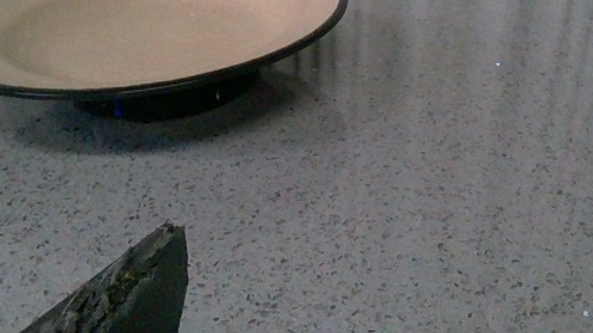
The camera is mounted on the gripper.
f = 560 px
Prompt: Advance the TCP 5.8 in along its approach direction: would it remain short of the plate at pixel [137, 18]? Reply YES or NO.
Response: YES

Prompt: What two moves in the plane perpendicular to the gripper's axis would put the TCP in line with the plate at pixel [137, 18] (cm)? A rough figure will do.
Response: left by 16 cm; down by 6 cm

